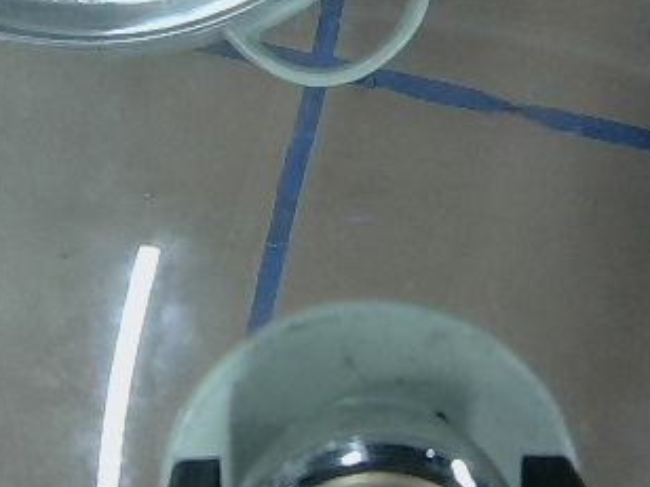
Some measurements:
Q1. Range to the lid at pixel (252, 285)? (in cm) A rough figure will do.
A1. Close to 45 cm.

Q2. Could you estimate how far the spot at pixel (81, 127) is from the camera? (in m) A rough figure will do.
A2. 0.41 m or so.

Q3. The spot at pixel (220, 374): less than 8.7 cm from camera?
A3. No.

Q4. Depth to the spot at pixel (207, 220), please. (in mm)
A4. The camera is 440 mm from the spot at pixel (207, 220).

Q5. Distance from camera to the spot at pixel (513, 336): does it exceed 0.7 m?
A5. No.

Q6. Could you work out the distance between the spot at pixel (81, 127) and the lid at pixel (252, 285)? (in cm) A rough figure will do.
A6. The distance is about 11 cm.

